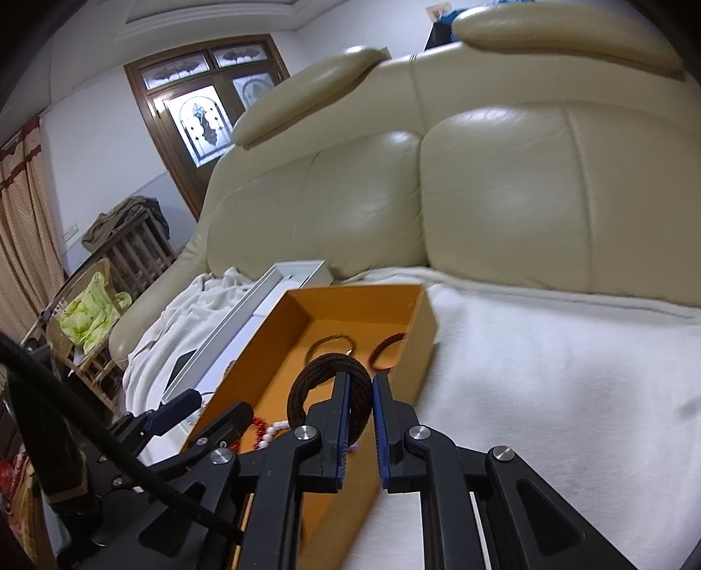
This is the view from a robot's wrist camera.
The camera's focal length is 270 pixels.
white blanket position in the image ... (x=552, y=395)
